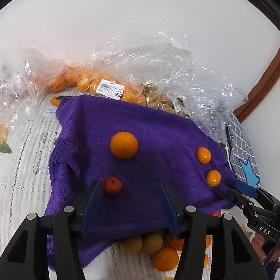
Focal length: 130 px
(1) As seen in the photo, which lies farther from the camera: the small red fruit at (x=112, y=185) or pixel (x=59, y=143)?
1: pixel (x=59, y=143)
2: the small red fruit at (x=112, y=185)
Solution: 2
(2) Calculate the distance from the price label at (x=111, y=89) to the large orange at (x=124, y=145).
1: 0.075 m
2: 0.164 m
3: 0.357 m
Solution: 2
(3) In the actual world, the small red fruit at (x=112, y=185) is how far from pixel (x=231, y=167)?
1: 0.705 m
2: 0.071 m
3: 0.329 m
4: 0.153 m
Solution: 3
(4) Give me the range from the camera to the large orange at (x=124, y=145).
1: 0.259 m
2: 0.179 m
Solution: 2
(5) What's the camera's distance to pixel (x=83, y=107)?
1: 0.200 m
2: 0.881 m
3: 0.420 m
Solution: 1
